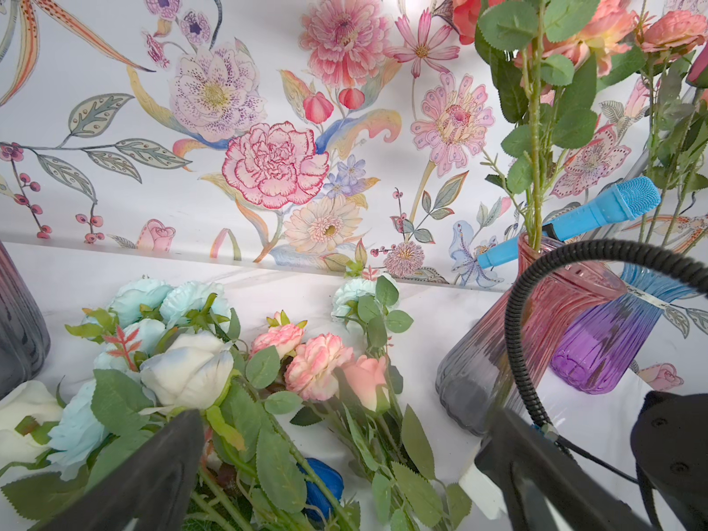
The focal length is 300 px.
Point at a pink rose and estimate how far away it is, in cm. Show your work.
Position in the image: (273, 167)
Opposite edges: (227, 149), (323, 178)
Size in pixels = sqrt((323 - 227)**2 + (178 - 149)**2) = 100 px
Real size ~ 14.8 cm
Depth = focal length * real size / size in pixels = 300 * 14.8 / 100 = 44.4 cm
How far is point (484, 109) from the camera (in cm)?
50.4
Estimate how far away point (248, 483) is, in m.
0.215
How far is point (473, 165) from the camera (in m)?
0.553
